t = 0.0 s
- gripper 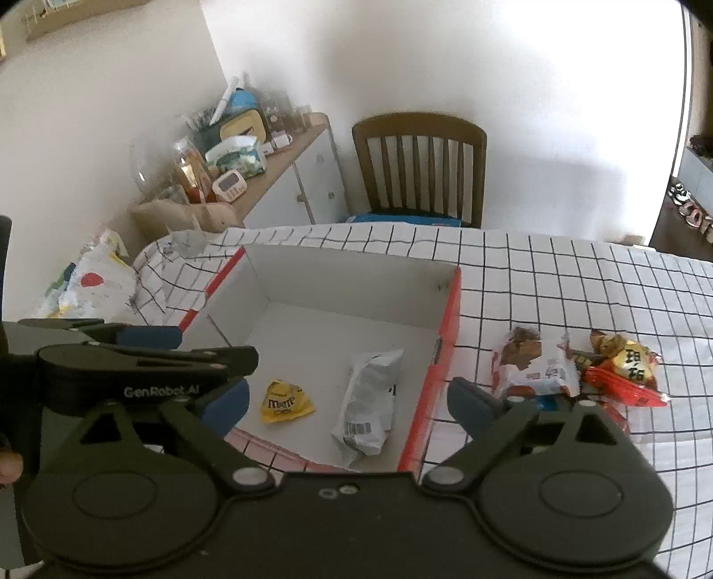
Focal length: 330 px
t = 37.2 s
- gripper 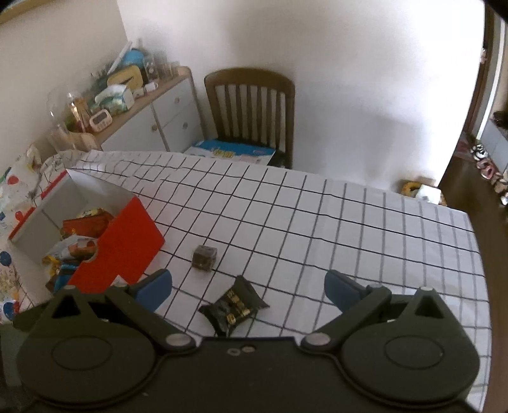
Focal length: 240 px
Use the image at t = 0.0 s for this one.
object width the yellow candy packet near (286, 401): 5.3cm
